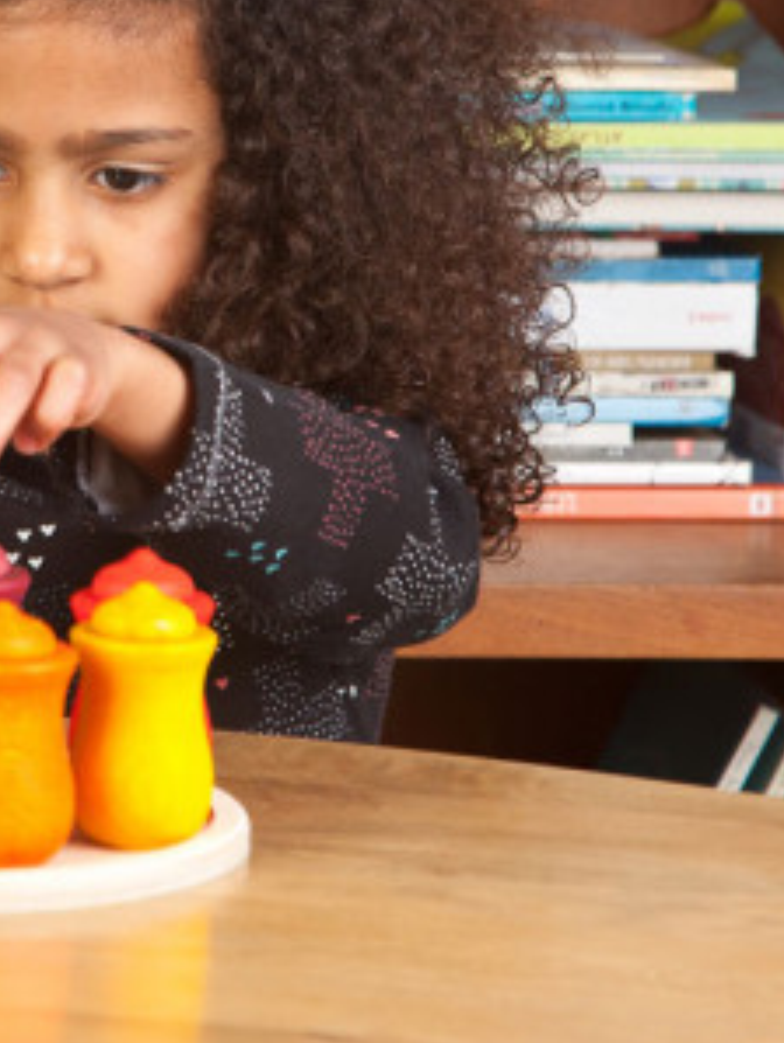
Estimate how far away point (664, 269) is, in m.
1.742
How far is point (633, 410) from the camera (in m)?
1.751
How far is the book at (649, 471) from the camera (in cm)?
175.0
